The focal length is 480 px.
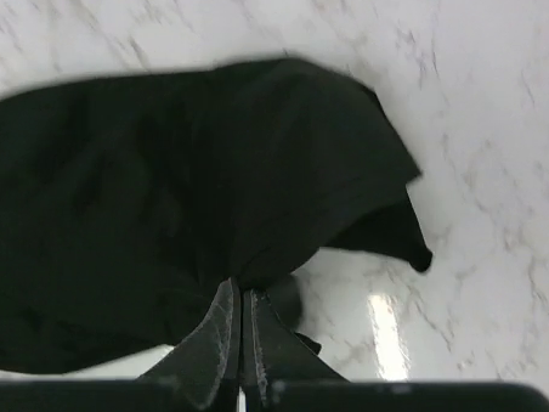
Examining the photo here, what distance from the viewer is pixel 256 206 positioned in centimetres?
29.5

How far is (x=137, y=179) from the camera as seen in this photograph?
14.52 inches

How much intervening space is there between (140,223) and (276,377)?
0.306 meters

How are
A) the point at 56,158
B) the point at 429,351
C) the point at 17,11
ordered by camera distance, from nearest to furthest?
the point at 429,351 < the point at 56,158 < the point at 17,11

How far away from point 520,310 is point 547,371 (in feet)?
0.152

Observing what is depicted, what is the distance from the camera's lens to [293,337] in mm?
98

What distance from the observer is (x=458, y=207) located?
367mm

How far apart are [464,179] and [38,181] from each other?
34.0 centimetres

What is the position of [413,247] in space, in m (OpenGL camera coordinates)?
(0.100, -0.030, -0.348)

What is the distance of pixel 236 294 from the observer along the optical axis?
0.131 metres

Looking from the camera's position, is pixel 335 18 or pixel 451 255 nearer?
pixel 451 255

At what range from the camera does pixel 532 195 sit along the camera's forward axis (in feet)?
1.187

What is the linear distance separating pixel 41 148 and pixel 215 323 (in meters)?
0.340

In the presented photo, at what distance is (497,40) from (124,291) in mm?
348

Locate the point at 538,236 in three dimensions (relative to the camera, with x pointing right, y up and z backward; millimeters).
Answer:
(194, -23, -357)

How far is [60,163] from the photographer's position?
1.257ft

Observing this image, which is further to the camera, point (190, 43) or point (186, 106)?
point (190, 43)

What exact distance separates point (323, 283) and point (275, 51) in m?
0.194

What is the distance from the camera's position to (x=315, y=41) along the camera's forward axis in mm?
396

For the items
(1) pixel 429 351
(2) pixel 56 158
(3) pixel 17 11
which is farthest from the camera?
(3) pixel 17 11

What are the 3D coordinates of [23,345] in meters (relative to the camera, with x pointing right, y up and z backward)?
(-0.210, -0.116, -0.379)

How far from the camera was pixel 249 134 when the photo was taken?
313 mm

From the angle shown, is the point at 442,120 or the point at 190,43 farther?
the point at 190,43
